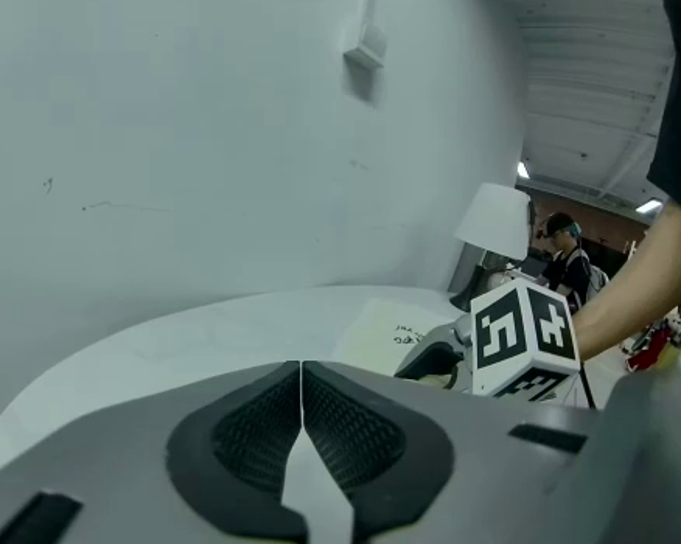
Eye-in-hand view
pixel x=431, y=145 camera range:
68.4cm
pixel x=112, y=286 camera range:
27.4cm
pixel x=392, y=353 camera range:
34.3cm
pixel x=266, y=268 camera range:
47.0cm
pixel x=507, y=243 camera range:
54.0cm
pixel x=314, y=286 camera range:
58.8cm
